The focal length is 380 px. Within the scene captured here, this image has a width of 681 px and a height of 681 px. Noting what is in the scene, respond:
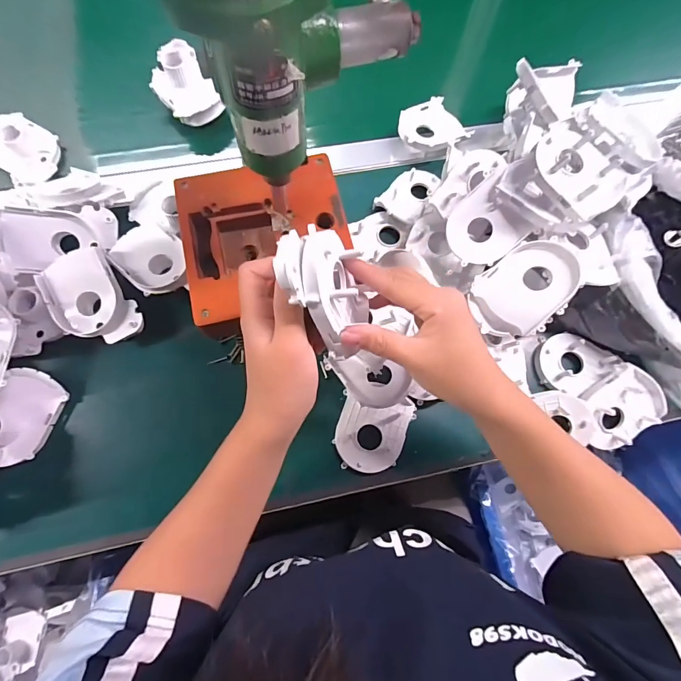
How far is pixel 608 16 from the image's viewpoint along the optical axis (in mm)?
754

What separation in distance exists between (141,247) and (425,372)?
1.036ft

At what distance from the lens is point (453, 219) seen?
0.360 metres

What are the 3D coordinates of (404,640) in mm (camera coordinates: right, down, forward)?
(36, 168, 214)

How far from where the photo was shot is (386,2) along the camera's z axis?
0.214 metres

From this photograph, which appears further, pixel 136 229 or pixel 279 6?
pixel 136 229

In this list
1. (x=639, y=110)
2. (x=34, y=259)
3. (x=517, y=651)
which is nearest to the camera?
(x=517, y=651)

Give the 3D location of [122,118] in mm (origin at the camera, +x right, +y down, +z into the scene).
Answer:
(-262, -268, 459)

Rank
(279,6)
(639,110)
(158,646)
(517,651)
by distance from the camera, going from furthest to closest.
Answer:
(639,110) > (158,646) > (517,651) > (279,6)

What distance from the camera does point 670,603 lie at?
0.236 metres

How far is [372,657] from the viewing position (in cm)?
20.3

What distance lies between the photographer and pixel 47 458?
35.3 cm

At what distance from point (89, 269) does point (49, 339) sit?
0.078 m

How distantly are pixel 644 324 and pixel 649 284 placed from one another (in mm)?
36

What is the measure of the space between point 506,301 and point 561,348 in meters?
0.102

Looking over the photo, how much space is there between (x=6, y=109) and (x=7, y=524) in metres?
0.449

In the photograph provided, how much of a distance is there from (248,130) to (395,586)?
29.5 cm

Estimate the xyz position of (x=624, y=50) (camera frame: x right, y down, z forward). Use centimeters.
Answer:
(55.2, -56.3, 74.1)

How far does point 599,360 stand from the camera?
1.281 feet

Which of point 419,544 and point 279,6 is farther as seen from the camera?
point 419,544

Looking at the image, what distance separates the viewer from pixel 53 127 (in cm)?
44.1

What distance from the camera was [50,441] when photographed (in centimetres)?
35.6

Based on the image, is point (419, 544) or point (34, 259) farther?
point (34, 259)
